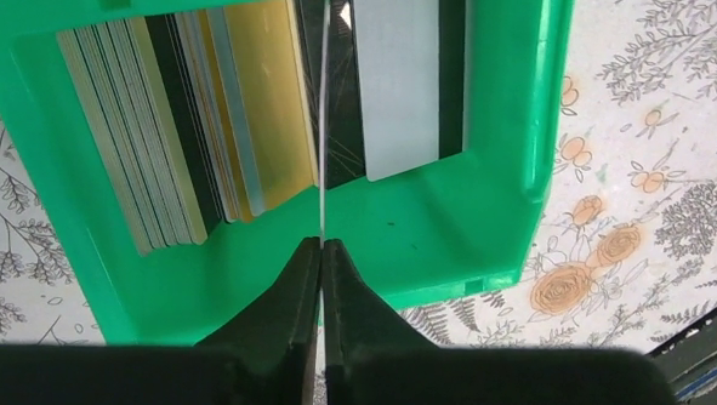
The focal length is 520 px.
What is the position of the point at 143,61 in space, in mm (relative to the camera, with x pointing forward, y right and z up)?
(151, -65, 43)

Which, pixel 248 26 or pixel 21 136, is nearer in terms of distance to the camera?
pixel 21 136

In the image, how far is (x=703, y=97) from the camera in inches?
10.46

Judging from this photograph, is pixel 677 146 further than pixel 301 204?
Yes

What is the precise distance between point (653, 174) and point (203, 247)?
23.9cm

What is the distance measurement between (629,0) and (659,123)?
72mm

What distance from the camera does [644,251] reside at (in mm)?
321

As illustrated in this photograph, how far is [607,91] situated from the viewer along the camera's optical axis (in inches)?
9.86

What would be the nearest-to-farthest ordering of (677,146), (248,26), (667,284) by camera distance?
(248,26), (677,146), (667,284)

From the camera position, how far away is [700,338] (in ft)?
1.262

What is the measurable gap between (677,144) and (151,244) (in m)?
0.263

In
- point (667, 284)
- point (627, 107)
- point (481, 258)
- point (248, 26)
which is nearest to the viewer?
point (248, 26)

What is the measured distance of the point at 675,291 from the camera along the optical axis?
34.9cm

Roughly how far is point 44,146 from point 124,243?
51 mm

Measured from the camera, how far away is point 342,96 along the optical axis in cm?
20.3

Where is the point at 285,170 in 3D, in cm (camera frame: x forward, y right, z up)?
(20.2, -2.9, 1.3)

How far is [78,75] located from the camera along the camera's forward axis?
14.4 cm

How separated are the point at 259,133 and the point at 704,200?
264 mm

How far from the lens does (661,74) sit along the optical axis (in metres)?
0.252

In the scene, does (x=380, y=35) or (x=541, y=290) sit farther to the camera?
(x=541, y=290)

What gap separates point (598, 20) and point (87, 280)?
0.738 feet

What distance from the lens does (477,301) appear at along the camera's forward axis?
31.2 centimetres

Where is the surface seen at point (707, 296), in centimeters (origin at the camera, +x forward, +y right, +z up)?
(35.9, 23.1, -6.2)
